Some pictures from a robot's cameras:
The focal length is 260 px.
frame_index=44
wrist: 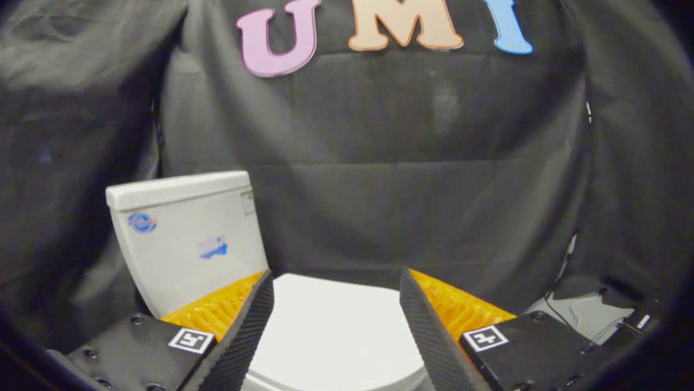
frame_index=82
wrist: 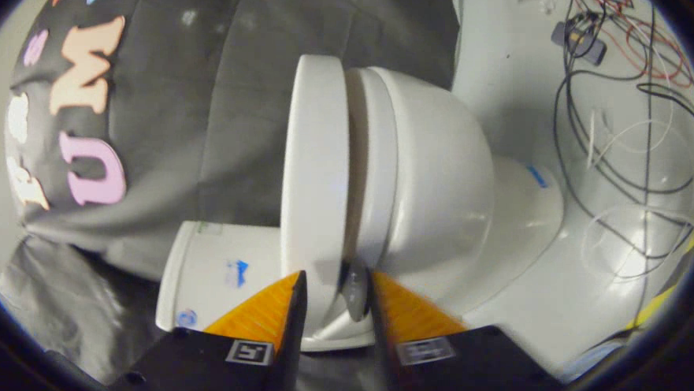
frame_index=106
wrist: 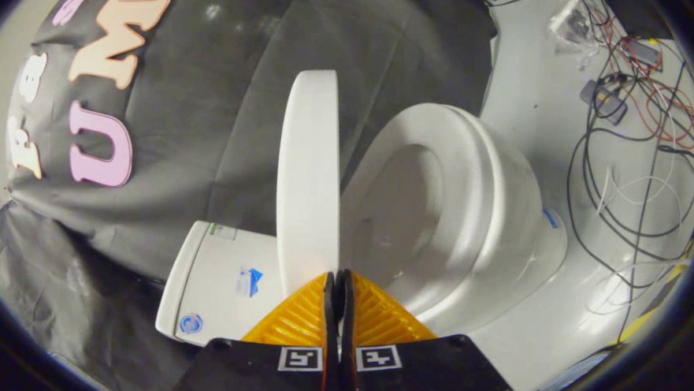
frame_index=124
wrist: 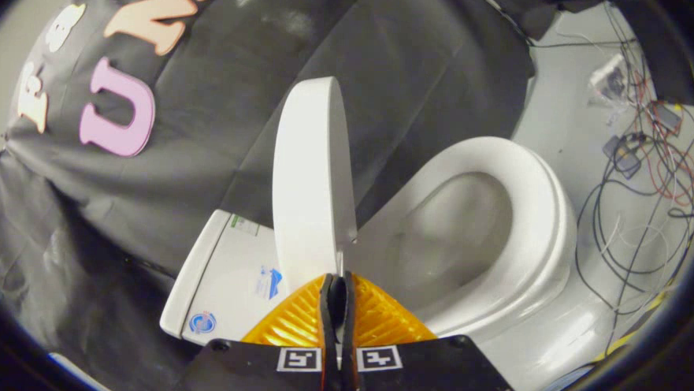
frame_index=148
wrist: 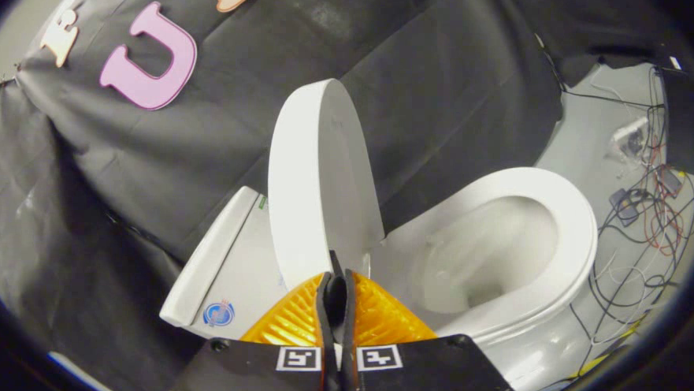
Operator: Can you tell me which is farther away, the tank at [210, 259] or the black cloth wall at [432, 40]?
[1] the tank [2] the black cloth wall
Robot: 2
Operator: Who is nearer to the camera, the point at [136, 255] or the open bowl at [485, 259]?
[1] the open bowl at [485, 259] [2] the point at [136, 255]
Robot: 1
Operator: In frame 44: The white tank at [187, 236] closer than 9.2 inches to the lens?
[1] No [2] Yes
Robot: 1
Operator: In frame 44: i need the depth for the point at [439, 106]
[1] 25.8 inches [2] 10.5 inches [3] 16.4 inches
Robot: 1
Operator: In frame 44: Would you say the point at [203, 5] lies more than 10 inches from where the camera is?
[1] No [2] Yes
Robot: 2
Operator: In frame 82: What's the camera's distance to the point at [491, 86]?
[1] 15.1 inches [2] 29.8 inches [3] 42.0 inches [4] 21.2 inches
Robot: 4
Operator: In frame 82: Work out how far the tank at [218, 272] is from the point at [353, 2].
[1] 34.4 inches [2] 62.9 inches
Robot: 1
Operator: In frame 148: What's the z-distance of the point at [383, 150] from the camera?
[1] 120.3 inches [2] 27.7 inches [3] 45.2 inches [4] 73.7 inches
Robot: 2
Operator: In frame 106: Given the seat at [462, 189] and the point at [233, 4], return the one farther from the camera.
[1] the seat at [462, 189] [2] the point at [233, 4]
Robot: 2
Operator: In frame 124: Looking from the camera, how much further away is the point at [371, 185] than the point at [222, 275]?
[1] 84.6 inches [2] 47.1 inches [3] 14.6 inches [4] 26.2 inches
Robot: 3
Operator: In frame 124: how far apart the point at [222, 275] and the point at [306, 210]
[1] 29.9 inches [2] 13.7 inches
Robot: 2
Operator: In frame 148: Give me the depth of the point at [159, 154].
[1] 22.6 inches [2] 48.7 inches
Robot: 1
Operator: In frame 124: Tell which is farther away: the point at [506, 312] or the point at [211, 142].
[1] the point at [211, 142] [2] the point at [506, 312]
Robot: 1
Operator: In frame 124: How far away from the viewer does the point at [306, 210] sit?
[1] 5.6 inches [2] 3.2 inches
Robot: 1
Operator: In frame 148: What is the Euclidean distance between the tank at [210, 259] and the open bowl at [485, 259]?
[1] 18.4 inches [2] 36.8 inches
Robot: 1
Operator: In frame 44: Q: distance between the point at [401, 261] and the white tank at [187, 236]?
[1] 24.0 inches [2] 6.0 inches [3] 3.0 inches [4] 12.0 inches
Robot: 1
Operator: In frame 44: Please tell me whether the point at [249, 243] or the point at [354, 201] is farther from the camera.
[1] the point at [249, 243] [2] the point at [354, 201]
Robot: 2
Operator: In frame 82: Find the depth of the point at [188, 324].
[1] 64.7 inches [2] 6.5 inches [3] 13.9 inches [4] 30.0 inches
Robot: 3
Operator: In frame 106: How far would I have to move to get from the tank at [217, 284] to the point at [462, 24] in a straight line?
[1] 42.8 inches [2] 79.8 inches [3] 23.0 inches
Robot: 1
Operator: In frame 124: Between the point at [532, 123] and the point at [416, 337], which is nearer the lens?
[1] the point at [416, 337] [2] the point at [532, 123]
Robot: 1
